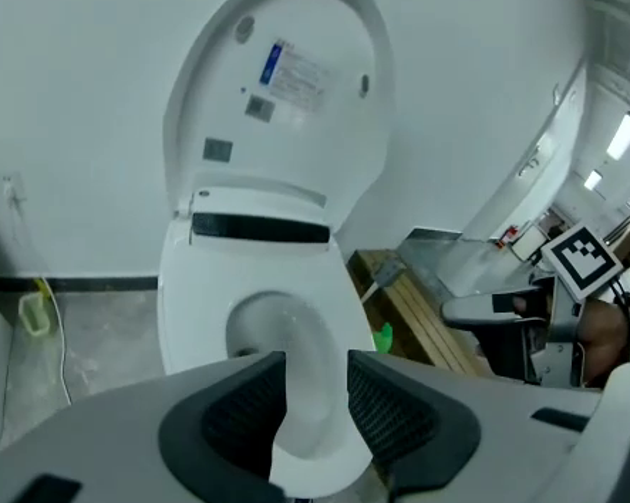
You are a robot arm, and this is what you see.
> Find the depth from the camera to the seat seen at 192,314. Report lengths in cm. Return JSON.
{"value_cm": 31.4}
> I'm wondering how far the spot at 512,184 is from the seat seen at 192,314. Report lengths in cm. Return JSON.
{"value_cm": 230.8}
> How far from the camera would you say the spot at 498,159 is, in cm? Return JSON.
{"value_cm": 104.2}
